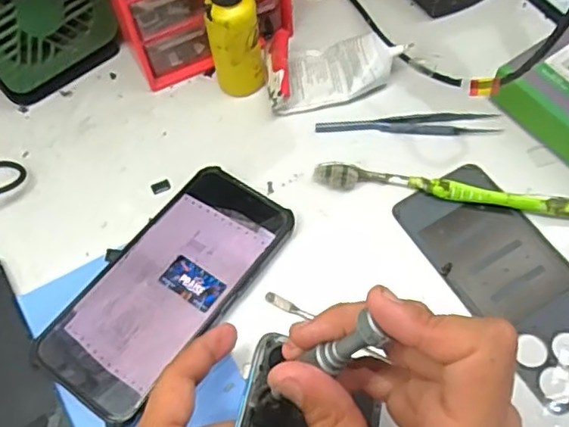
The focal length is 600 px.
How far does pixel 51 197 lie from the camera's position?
0.428 meters

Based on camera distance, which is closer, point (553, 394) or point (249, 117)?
point (553, 394)

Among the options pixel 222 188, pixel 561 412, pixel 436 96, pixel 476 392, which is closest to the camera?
pixel 476 392

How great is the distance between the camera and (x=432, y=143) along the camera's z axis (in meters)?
0.431

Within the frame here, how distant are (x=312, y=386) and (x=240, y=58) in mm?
264

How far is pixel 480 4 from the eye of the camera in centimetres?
49.9

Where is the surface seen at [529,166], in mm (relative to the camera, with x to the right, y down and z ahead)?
(172, -33, 416)

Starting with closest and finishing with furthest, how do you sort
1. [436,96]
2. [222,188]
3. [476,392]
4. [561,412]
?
[476,392], [561,412], [222,188], [436,96]

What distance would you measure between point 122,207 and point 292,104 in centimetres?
14.4

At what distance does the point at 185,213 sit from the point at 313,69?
0.524 ft

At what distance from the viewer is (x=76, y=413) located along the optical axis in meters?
0.339

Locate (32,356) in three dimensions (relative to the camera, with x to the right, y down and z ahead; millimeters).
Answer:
(-145, 83, 352)

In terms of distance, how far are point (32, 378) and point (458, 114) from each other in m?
0.334

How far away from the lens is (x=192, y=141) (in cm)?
44.5

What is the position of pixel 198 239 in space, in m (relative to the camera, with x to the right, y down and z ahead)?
(-0.055, 0.017, 0.387)

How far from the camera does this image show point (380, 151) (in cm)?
43.1

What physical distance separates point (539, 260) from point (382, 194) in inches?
4.32

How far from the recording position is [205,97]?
0.467 meters

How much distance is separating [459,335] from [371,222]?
197 mm

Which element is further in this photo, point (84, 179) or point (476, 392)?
point (84, 179)

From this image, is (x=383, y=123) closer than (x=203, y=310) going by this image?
No

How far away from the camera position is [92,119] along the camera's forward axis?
463 mm

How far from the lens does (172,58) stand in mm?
477
